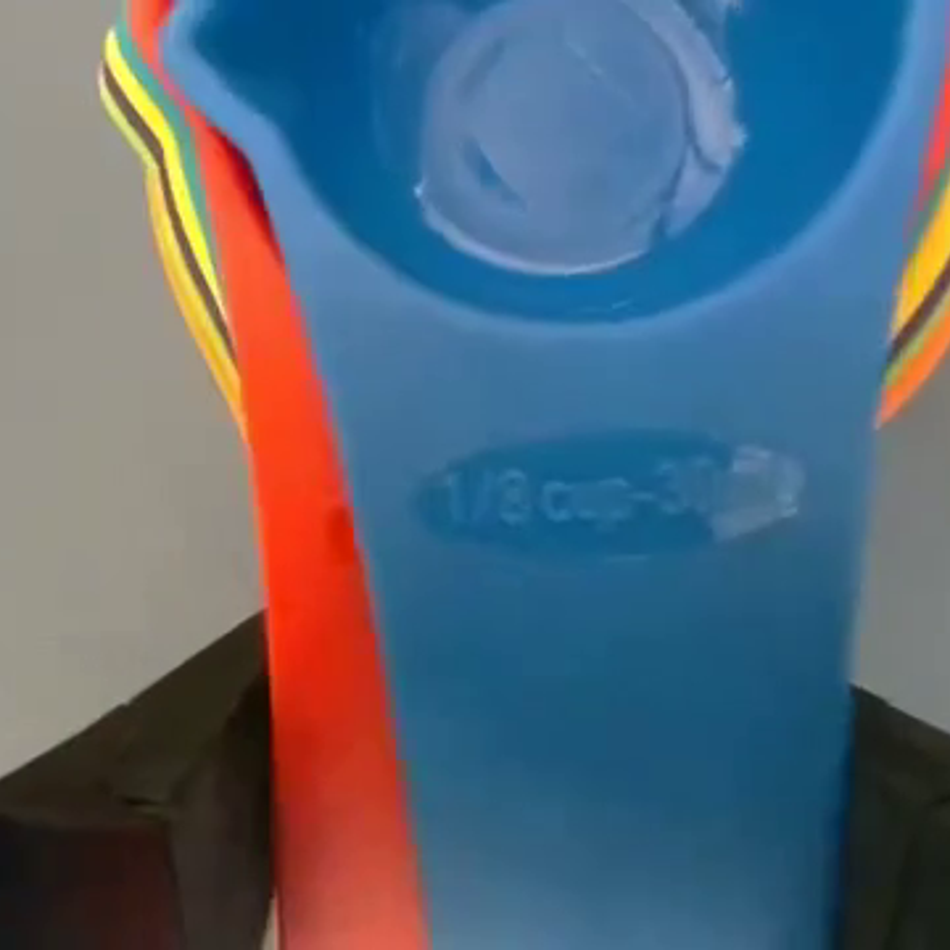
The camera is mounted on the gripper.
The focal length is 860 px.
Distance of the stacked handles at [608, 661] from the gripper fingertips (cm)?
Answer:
Around 3.5 centimetres to the stacked handles at [608, 661].
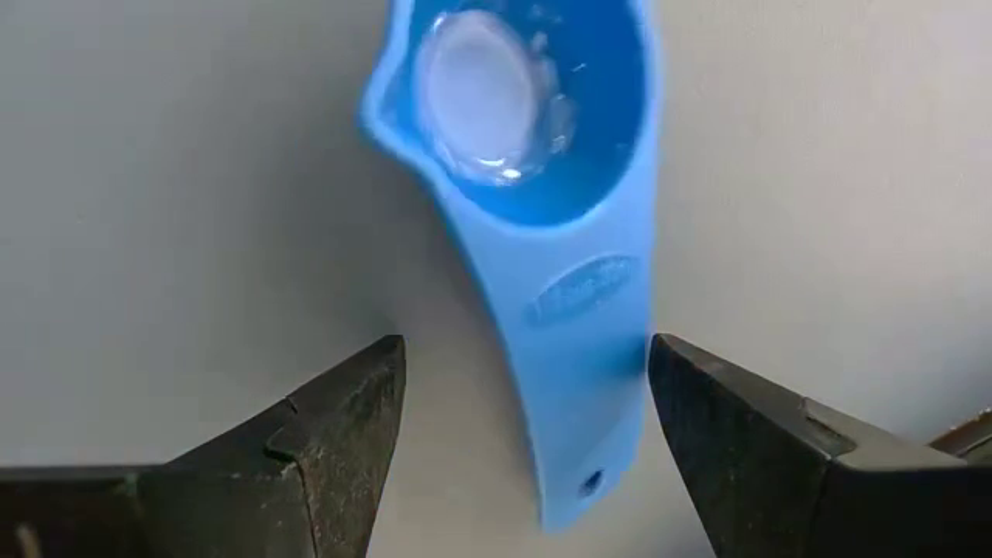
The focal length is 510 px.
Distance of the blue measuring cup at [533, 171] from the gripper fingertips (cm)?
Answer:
Around 4.2 centimetres to the blue measuring cup at [533, 171].
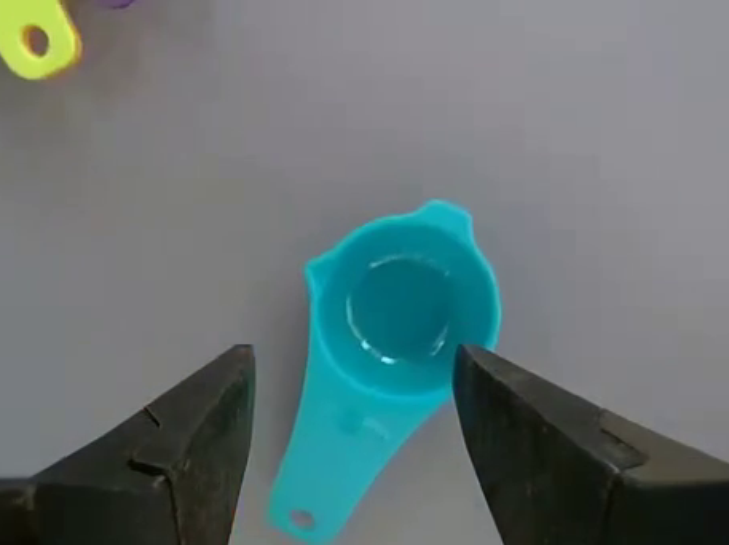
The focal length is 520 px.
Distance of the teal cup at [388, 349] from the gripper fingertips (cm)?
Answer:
Around 9.6 centimetres to the teal cup at [388, 349].
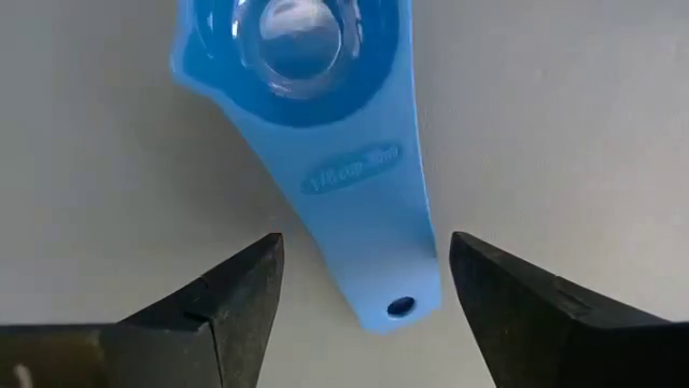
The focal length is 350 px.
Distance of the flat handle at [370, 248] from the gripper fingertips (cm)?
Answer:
Around 0.6 centimetres to the flat handle at [370, 248].
